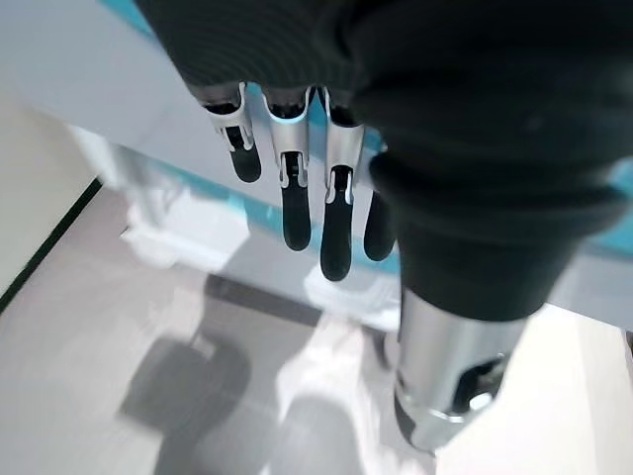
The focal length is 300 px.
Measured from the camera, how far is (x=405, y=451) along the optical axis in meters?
0.646
